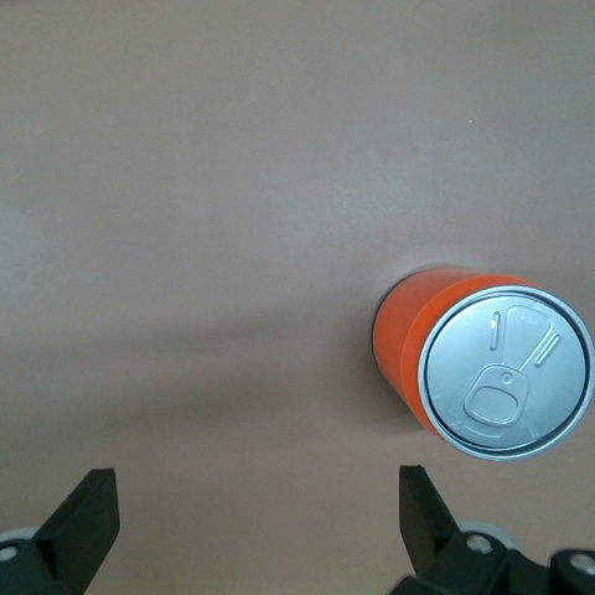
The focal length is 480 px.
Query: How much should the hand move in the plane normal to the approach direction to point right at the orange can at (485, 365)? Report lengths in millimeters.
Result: 193 mm right, 33 mm down
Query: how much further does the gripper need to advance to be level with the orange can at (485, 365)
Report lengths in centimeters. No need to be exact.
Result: 27 cm
